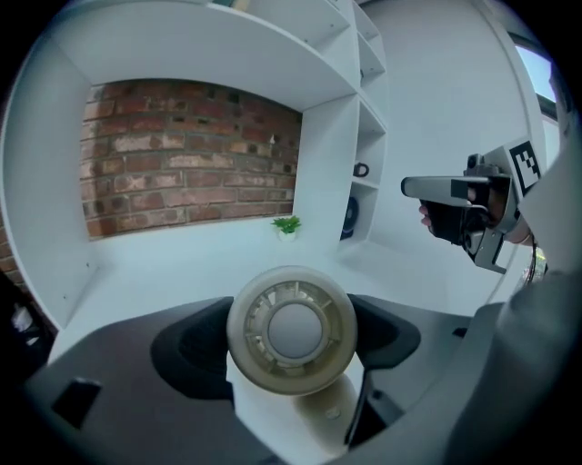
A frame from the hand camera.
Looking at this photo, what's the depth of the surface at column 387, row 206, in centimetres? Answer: The surface at column 387, row 206 sits about 53.7cm away.
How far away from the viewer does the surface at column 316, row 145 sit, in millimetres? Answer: Around 428mm.
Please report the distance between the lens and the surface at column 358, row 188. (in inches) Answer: Estimated at 22.8in.
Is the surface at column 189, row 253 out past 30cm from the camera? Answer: yes
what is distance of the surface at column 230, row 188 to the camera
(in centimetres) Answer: 47.9cm or so.
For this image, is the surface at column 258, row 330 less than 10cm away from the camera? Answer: yes
